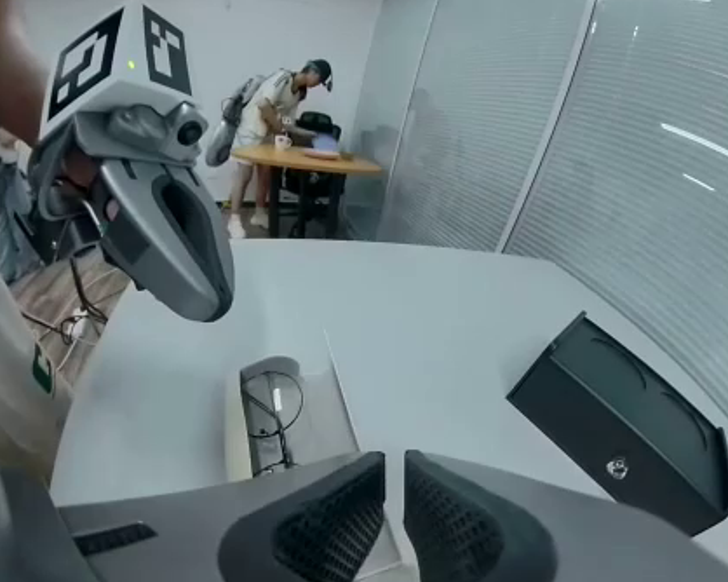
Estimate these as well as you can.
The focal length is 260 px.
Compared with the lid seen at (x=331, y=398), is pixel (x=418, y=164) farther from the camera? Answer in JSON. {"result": true}
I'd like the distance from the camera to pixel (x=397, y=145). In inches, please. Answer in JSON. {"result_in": 71.0}
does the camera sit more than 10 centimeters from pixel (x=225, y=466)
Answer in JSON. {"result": true}
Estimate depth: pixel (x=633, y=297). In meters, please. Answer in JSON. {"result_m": 0.527}
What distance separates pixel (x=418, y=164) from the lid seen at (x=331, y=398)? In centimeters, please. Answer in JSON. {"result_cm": 164.5}
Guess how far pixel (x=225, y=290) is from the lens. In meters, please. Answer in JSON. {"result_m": 0.149}
